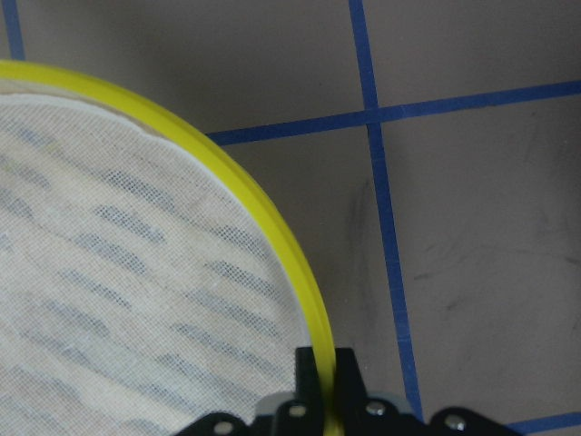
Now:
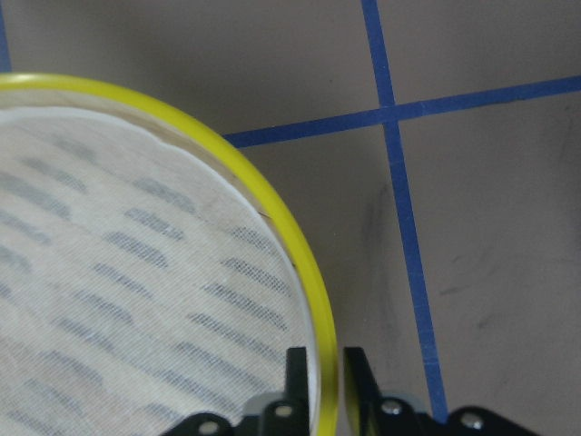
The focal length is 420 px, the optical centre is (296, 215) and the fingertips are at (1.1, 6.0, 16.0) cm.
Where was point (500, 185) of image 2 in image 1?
[471, 182]
